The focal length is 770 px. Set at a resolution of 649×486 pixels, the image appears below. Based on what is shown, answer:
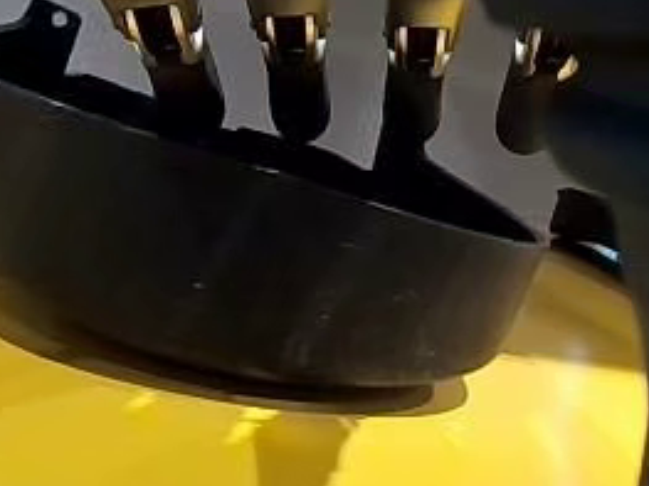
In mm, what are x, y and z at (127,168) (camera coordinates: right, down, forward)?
(-30, -11, 122)

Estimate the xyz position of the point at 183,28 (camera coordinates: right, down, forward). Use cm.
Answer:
(-3.1, -4.6, 17.6)

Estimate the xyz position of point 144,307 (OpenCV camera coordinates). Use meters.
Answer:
(-0.030, 0.011, 0.128)

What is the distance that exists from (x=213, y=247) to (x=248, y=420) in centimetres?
3.0

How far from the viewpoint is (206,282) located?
126 mm

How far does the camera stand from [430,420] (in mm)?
152

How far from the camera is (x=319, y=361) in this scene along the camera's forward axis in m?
0.14

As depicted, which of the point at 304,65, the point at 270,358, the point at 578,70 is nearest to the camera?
the point at 578,70

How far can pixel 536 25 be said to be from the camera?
0.07m

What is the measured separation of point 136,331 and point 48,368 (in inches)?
0.64

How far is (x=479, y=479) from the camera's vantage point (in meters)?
0.13

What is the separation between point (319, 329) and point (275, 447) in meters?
0.02

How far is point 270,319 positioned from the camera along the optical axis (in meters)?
0.13

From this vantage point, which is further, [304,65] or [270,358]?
[304,65]

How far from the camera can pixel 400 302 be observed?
0.14m

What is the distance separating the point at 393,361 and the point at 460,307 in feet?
0.06

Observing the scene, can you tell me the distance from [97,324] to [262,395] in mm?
31

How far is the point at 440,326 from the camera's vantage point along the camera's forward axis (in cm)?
14.6

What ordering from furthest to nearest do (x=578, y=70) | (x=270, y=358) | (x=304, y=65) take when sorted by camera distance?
(x=304, y=65) > (x=270, y=358) > (x=578, y=70)

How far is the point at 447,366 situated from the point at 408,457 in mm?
27

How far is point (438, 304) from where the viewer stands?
14.3cm
